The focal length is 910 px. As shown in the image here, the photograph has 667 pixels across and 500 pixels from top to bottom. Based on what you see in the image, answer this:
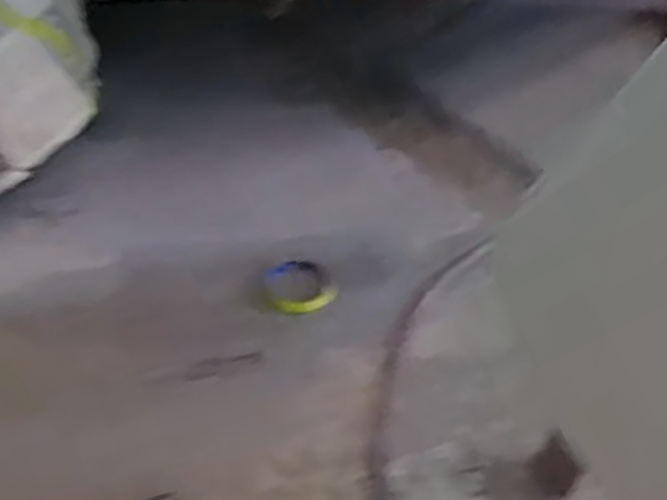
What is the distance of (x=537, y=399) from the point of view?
38.70 inches

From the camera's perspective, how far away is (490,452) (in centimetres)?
95.4

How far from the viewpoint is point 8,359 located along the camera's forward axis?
1042mm

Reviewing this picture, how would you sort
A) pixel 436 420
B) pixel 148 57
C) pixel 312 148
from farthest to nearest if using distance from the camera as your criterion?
pixel 312 148 → pixel 148 57 → pixel 436 420

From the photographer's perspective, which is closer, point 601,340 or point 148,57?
point 601,340

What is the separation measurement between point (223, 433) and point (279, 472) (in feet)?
0.282

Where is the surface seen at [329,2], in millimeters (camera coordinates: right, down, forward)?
(-6, -307, 1138)

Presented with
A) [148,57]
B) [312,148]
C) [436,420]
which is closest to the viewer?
[436,420]

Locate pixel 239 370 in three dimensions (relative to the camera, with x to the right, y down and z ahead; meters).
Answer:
(-0.111, 0.143, 1.066)

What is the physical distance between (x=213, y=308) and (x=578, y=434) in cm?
46.0

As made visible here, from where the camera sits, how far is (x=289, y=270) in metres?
1.173

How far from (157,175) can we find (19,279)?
24.3 centimetres

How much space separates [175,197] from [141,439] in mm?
407

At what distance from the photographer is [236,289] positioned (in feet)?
3.787

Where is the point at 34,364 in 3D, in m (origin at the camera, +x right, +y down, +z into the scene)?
(-0.348, 0.133, 1.037)

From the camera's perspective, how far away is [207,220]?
4.122ft

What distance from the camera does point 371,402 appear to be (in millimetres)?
1015

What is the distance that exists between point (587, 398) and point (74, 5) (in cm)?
74.0

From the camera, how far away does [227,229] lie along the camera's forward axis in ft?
4.098

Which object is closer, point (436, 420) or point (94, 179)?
point (436, 420)

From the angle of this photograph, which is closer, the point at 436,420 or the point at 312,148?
the point at 436,420

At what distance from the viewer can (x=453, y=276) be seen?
1.166m

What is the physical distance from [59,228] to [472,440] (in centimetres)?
65.9
